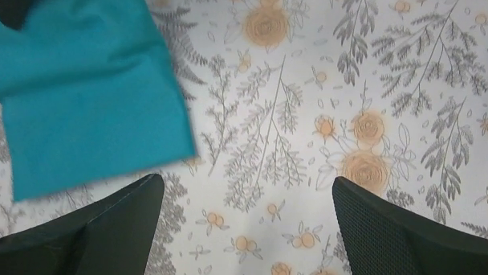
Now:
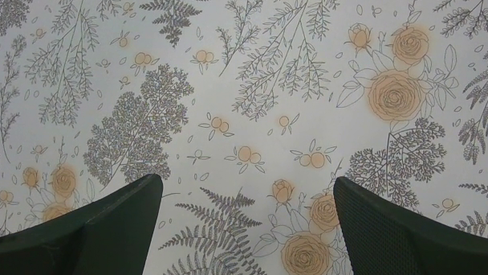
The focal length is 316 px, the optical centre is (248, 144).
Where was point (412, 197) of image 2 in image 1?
hidden
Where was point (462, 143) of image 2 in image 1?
[430, 207]
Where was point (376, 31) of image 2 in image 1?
[338, 120]
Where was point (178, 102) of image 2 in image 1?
[174, 203]
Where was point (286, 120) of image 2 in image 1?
[274, 207]
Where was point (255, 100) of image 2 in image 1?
[243, 193]
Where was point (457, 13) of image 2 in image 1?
[401, 96]
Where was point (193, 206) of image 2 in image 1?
out of view
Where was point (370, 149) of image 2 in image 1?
hidden
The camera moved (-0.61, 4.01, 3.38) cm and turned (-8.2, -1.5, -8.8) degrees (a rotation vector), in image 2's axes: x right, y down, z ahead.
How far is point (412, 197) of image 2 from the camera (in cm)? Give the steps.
Same point in image 1: hidden, so can't triangulate
Estimated depth: about 24.1 cm
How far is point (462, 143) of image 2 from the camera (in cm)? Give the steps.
Same point in image 1: (430, 207)
Lens distortion: small
With the camera's turn undone = (430, 207) rotated by (8.2, 1.5, 8.8) degrees = (428, 189)
Disparity in y = 189 - 143 = 46 px
Pixels from centre = 189 - 144 = 45 px
Depth = (focal length * move down - pixels from centre * move ahead) / disparity = (316 * 4.01 - 45 * 3.38) / 46 = (1267.16 - 152.1) / 46 = 1115.06 / 46 = 24.2 cm
